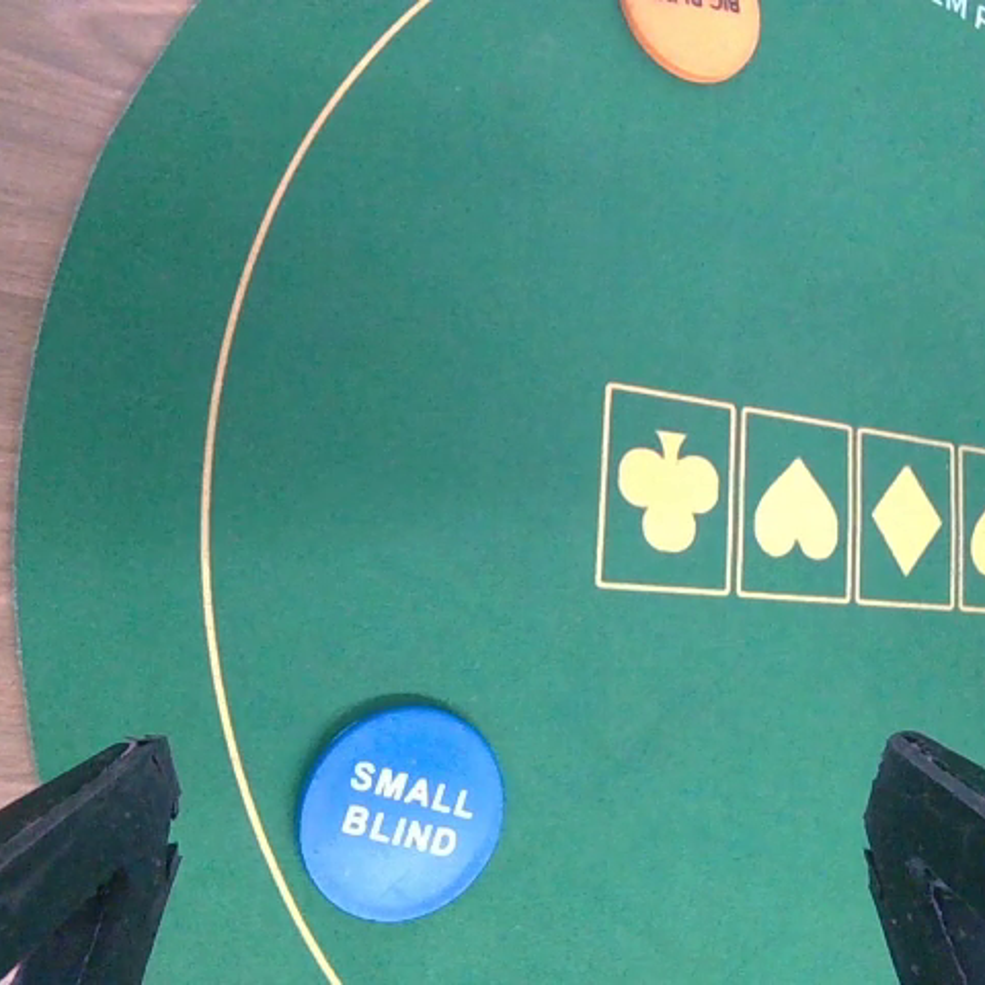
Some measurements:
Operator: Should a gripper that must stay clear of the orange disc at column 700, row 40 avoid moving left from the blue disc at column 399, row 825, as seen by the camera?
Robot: No
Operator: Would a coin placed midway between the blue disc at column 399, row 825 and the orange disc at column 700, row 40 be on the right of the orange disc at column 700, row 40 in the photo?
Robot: No
